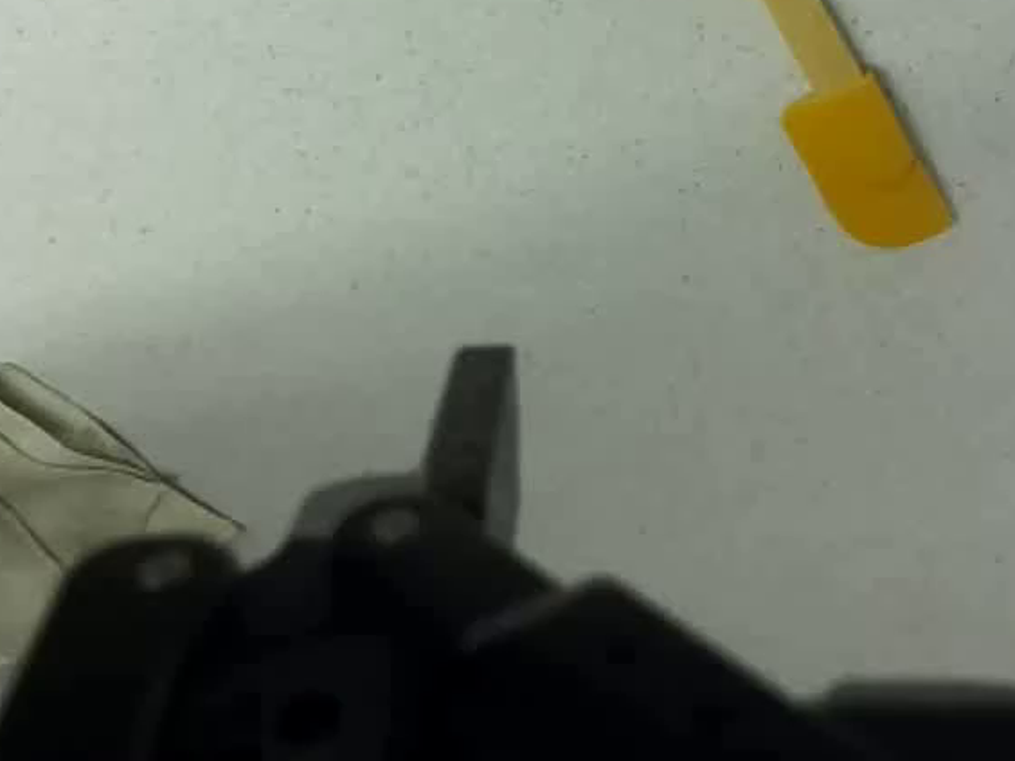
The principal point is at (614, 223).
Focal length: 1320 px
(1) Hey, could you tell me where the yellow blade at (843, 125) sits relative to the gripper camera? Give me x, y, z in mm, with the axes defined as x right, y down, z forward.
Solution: [79, -32, 449]
